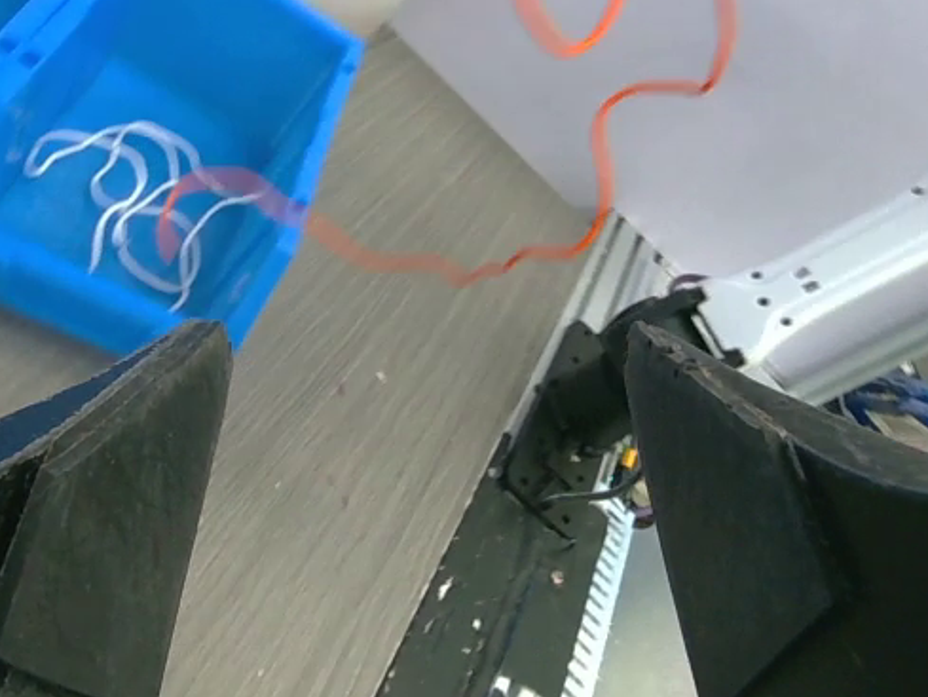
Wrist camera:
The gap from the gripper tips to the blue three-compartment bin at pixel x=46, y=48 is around 28.2 centimeters.
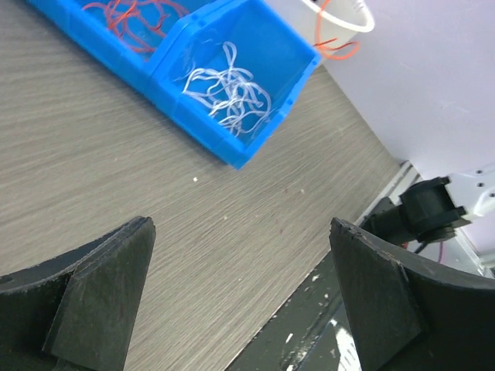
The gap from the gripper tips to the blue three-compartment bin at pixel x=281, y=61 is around 43.1 centimeters.
